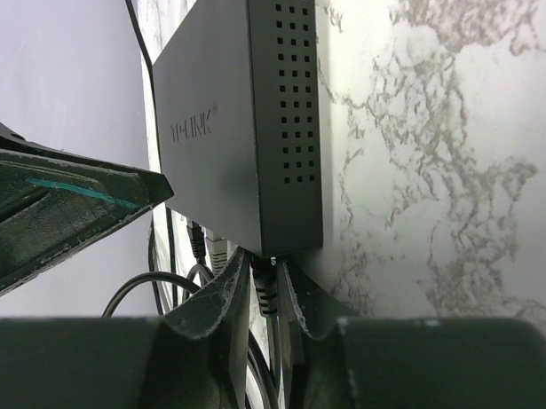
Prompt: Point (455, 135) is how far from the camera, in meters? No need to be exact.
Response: Depth: 0.08 meters.

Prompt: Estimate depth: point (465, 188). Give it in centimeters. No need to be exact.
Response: Looks like 8 centimeters.

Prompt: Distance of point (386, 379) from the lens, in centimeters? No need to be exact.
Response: 3 centimeters, roughly.

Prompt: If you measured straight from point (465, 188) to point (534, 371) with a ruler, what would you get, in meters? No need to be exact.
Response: 0.05 meters or so.

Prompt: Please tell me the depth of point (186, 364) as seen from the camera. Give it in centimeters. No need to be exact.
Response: I'd estimate 4 centimeters.

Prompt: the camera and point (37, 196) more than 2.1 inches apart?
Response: yes

